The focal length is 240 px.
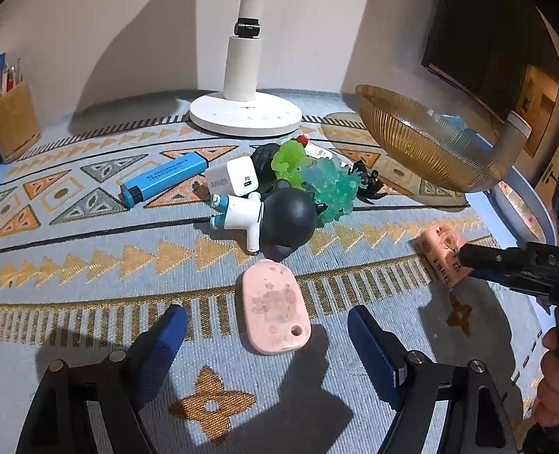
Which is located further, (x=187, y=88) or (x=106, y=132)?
(x=187, y=88)

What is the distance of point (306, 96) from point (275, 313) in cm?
40.6

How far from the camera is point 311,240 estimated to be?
6.92 inches

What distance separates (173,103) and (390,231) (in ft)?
1.169

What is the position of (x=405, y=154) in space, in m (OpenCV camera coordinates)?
(0.150, -0.088, 0.247)

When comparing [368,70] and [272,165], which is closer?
[272,165]

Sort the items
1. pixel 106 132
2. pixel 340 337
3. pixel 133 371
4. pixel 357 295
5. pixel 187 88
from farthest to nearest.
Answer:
pixel 187 88
pixel 106 132
pixel 357 295
pixel 340 337
pixel 133 371

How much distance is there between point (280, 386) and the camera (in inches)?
4.08

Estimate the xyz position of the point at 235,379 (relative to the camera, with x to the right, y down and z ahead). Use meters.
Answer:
(-0.022, 0.077, 0.102)

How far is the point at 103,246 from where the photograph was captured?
0.451ft

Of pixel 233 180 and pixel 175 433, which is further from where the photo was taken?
pixel 233 180

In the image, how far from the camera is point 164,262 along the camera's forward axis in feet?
0.462

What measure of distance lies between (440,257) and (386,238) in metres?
0.052

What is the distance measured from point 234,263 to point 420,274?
0.151m

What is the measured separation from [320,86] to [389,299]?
0.403m

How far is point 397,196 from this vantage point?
244 millimetres

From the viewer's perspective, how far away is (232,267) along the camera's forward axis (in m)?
0.149

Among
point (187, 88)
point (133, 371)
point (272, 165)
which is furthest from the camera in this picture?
point (187, 88)

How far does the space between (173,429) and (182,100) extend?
413 mm

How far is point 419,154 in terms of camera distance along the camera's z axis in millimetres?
228

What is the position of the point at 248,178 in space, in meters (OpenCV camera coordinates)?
(-0.022, -0.035, 0.171)

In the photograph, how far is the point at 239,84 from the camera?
0.293m

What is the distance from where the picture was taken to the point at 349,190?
0.186 meters
